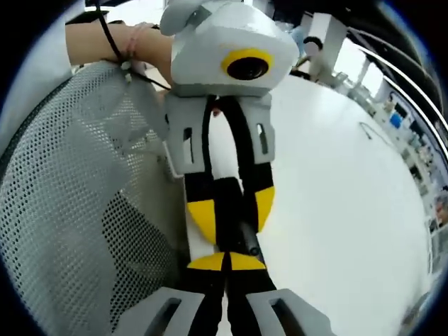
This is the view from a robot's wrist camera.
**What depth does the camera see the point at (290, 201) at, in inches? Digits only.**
6.7

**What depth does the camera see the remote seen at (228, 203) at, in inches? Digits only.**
5.8

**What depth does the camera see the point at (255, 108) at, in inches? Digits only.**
4.7

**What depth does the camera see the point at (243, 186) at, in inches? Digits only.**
5.3

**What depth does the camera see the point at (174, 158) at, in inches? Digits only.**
4.3

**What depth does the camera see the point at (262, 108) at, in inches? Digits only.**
4.8

